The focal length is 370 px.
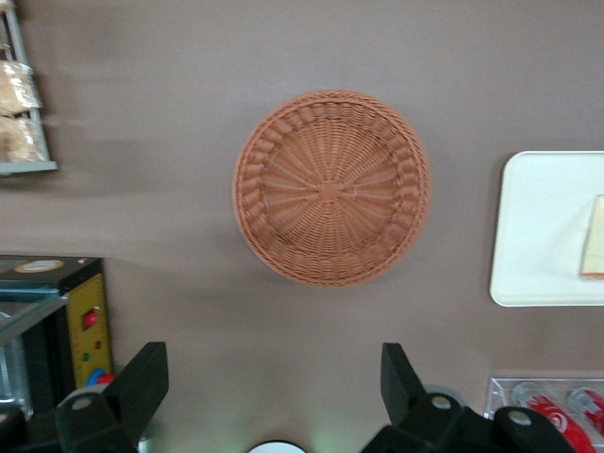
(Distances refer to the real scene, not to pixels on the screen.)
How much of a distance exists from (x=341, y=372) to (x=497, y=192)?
415mm

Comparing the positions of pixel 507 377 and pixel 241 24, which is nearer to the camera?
pixel 241 24

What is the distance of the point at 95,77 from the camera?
55.9cm

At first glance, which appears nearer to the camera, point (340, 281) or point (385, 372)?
point (385, 372)

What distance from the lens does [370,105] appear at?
0.513m

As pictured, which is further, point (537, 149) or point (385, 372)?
point (537, 149)

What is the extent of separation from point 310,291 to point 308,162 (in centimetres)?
22.0

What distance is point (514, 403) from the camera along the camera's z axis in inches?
26.54

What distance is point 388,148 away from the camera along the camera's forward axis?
56.8cm

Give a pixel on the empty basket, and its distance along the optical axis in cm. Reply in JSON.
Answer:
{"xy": [330, 187], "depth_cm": 58.3}

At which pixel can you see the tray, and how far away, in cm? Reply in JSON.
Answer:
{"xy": [537, 227], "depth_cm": 61.2}

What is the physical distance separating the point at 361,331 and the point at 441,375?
0.175 m

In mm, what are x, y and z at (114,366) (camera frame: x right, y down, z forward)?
(-346, 246, 662)

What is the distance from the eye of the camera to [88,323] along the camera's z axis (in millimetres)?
572

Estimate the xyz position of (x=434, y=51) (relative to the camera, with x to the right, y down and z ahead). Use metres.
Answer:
(0.198, -0.274, 0.554)

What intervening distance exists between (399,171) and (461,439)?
50.8 centimetres

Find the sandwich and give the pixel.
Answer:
(595, 250)

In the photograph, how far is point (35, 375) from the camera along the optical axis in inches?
20.44

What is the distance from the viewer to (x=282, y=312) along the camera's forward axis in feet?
2.113

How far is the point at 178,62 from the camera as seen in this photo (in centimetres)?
55.5
